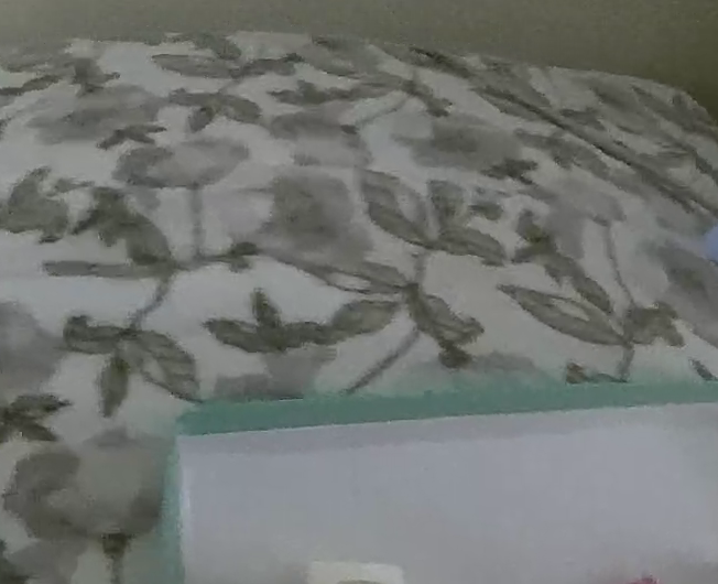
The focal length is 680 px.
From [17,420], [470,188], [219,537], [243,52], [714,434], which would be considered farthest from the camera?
[243,52]

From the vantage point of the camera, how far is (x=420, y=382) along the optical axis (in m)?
0.27

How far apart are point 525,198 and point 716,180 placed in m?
0.18

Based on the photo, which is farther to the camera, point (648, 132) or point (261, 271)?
point (648, 132)

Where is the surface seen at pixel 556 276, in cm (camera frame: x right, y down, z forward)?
(9.8, -1.0, 33.1)

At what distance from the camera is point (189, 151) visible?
35.3 centimetres

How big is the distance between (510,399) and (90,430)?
15.8 cm

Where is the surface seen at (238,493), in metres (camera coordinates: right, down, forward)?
(-0.042, 0.068, 0.225)

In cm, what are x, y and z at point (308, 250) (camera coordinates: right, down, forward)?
(-2.3, -1.9, 31.2)

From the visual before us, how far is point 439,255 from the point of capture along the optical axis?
326mm

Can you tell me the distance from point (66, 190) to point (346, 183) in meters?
0.14

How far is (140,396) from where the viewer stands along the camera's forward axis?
0.823ft

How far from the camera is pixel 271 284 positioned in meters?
0.29

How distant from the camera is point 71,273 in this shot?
28.5 centimetres

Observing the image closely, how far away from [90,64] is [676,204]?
1.268ft

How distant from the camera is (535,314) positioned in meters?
0.31

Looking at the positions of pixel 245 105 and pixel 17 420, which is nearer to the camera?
pixel 17 420

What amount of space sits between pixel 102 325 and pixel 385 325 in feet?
0.39

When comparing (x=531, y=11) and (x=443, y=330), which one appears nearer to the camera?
(x=443, y=330)

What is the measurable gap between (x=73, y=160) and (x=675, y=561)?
1.141 feet

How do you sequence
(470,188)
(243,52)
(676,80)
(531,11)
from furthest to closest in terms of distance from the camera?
(676,80)
(531,11)
(243,52)
(470,188)

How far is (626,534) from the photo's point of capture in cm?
23.6

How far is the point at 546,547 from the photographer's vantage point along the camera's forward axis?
9.00 inches
